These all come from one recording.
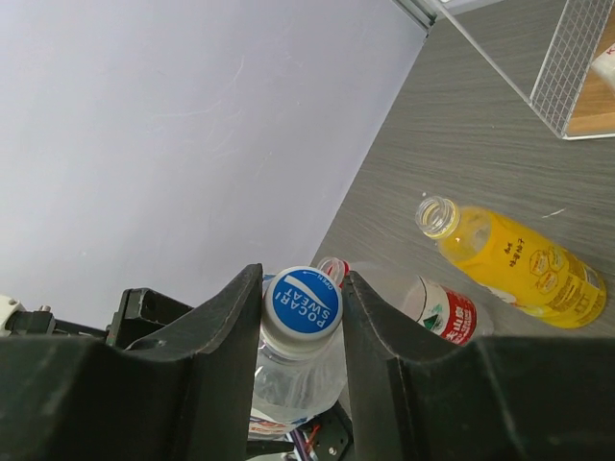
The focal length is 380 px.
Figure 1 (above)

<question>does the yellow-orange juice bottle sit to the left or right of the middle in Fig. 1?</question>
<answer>Right.</answer>
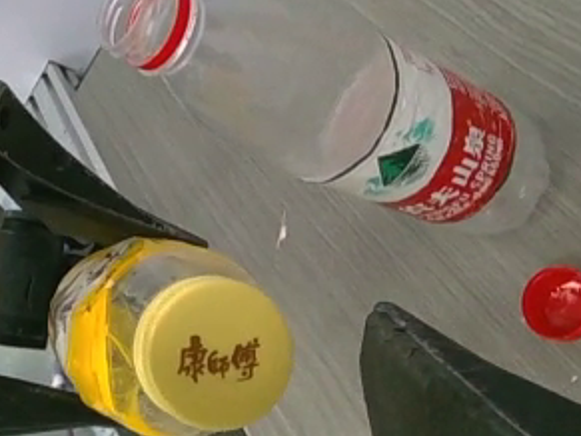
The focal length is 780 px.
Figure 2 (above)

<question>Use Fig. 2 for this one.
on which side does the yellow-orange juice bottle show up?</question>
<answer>Left.</answer>
